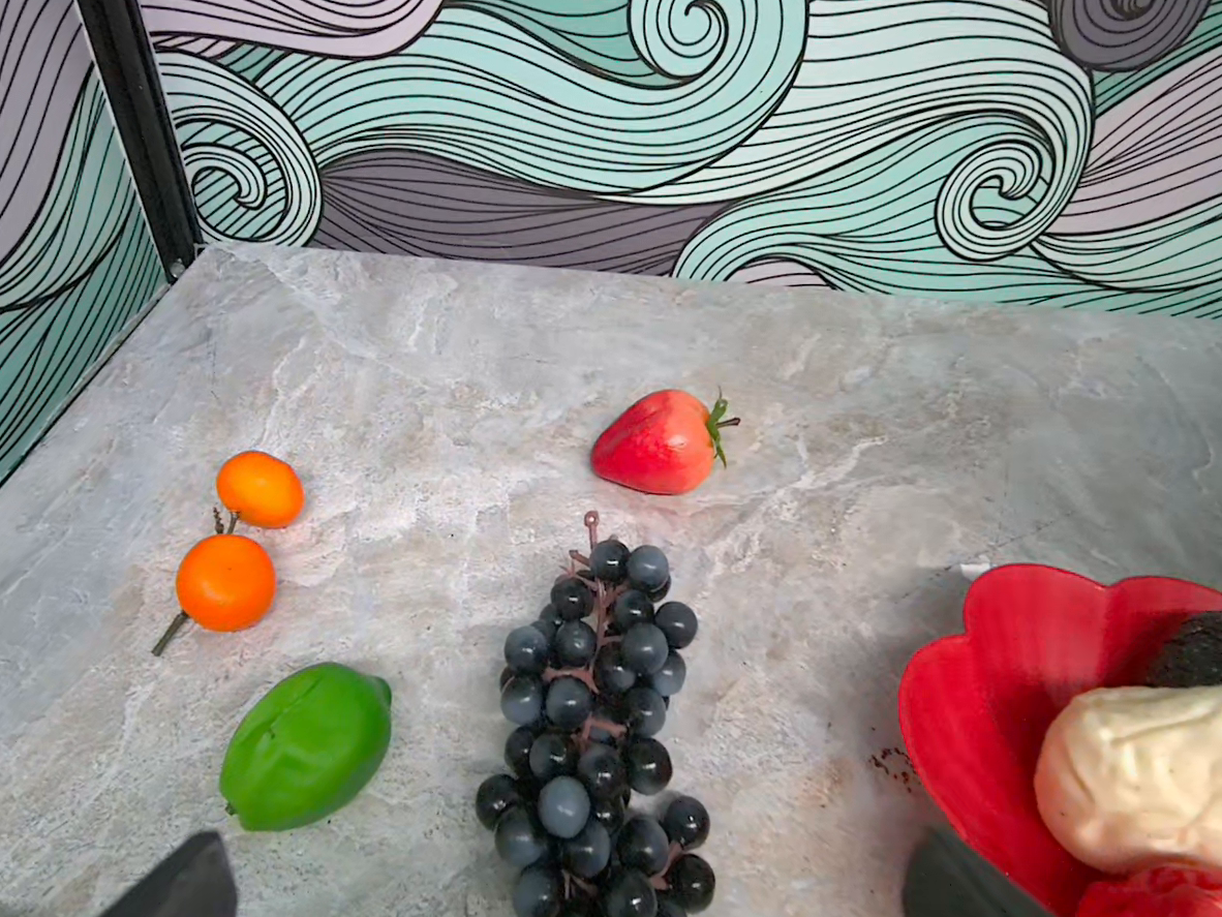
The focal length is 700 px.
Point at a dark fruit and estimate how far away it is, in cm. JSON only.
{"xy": [690, 878], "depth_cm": 25.6}
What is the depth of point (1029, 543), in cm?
41.1
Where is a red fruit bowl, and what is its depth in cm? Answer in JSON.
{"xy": [1062, 637], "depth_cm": 32.5}
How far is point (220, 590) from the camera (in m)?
0.319
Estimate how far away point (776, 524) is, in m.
0.413
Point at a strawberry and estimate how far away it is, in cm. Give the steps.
Location: (655, 452)
Edge pixels: (604, 431), (723, 452)
Apparent size = sqrt((723 - 604)^2 + (452 - 431)^2) = 121 px
Actual size: about 7.1 cm
Depth = focal length * actual size / apparent size = 700 * 7.1 / 121 = 41.1 cm
